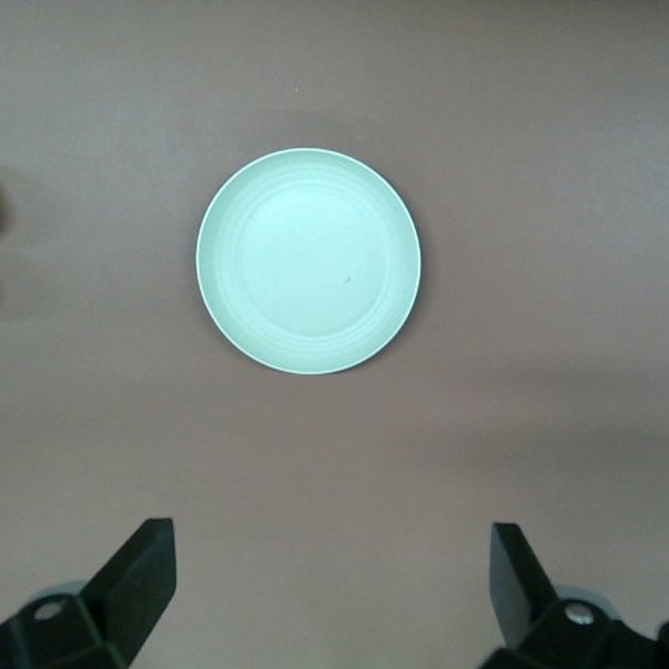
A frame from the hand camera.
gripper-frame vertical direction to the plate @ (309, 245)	up
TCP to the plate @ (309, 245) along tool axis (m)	0.41
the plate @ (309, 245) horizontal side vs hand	left
